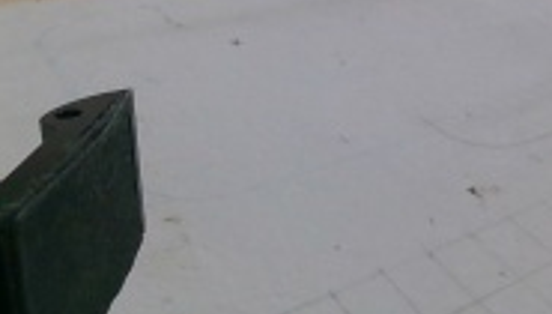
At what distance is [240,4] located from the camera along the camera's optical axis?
1.284 ft

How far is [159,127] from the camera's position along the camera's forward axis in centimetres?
27.6

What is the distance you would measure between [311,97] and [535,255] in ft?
0.412

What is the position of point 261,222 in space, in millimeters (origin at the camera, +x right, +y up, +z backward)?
(-5, -22, -230)

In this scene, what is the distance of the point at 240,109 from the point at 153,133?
0.136ft

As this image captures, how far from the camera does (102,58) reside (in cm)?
32.3

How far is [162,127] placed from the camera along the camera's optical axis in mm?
276

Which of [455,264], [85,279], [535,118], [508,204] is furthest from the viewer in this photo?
[535,118]

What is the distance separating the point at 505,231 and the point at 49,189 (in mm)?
194

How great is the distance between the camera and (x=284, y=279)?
0.209 meters

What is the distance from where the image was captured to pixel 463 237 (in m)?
0.228

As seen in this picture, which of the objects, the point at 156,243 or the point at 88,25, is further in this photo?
the point at 88,25

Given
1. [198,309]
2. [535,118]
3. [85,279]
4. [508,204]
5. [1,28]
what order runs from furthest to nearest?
[1,28] > [535,118] > [508,204] > [198,309] > [85,279]

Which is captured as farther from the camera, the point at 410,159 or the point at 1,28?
the point at 1,28

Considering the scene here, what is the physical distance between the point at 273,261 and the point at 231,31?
17.9 centimetres

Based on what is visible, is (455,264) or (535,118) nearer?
(455,264)

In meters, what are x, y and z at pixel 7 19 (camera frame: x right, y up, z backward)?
(-0.145, 0.075, -0.356)

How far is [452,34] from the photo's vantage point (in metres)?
0.375

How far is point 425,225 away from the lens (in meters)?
0.233

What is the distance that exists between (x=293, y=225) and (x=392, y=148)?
0.067 metres

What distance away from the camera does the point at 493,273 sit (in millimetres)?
215

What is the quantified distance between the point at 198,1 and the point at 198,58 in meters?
0.076

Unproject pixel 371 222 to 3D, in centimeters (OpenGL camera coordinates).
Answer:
(3.4, -2.3, -23.3)
